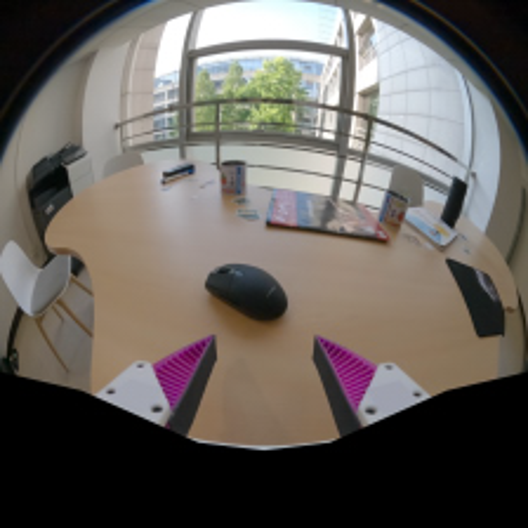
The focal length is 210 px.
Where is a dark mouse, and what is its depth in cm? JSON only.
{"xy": [251, 291], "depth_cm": 23.5}
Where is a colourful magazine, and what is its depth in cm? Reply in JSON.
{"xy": [298, 210], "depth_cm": 46.1}
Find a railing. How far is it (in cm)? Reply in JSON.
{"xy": [218, 135], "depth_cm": 154.7}
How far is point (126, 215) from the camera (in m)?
0.443
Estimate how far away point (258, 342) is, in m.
0.220
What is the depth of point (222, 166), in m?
0.486
